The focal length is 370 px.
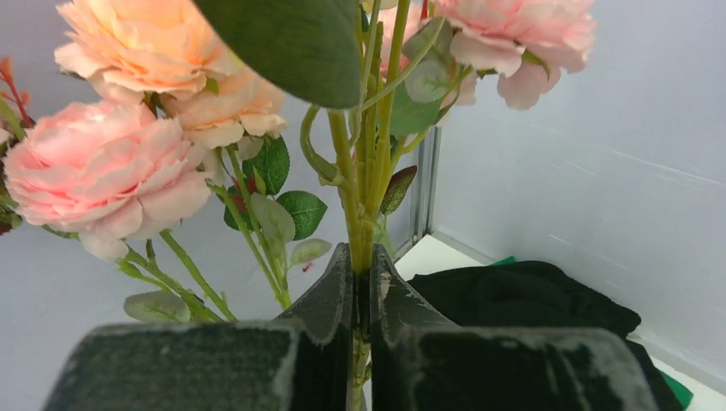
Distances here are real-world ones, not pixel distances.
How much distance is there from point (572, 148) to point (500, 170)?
0.332 ft

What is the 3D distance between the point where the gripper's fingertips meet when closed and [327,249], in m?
0.112

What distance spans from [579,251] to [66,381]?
55.9 cm

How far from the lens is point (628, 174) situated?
40.8cm

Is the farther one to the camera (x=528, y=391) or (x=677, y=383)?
(x=677, y=383)

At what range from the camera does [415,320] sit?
0.248 ft

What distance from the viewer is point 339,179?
0.357 feet

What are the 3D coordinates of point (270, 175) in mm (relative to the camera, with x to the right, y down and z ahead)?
(-64, -20, 240)

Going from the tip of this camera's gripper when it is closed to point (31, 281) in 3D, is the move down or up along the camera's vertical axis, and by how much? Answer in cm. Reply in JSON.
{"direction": "down", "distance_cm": 3.2}

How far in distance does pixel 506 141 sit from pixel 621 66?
153 millimetres

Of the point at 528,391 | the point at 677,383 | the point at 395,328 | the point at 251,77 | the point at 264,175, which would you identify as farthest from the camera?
the point at 677,383

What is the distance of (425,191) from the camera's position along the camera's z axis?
0.618m

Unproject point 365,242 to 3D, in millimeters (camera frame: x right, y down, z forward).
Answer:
(-1, 12, 122)

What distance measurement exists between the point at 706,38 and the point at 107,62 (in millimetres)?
439

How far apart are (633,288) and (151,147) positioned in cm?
54.7

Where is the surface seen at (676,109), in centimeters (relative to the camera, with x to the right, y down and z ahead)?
(29.6, -9.4, 35.1)

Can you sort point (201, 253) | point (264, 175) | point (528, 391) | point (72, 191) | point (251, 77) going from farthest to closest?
1. point (201, 253)
2. point (264, 175)
3. point (251, 77)
4. point (72, 191)
5. point (528, 391)

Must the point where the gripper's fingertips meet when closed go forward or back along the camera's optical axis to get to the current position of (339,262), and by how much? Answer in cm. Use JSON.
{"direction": "back", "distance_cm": 3.0}

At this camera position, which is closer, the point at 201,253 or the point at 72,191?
the point at 72,191

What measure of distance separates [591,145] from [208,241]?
42.5cm

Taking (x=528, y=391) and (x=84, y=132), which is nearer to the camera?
(x=528, y=391)

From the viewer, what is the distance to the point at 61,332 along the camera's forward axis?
280 millimetres

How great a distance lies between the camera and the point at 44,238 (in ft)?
0.808

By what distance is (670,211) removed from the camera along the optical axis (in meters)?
0.398

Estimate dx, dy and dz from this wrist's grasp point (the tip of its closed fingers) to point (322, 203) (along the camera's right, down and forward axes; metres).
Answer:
(-0.028, -0.021, 0.090)

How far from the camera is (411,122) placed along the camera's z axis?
18.1cm

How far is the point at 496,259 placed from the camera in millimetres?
602
